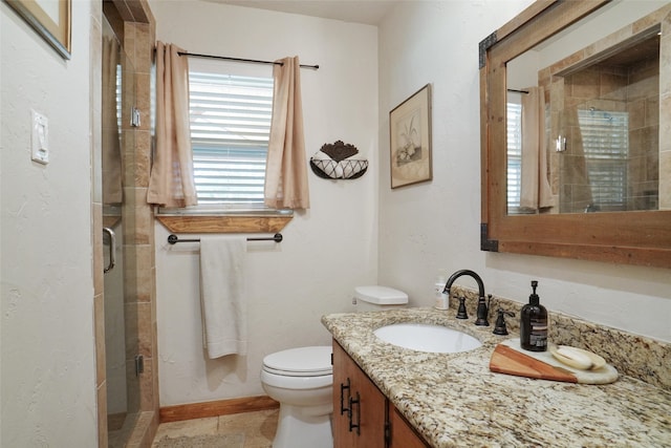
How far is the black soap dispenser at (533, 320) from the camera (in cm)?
93.4
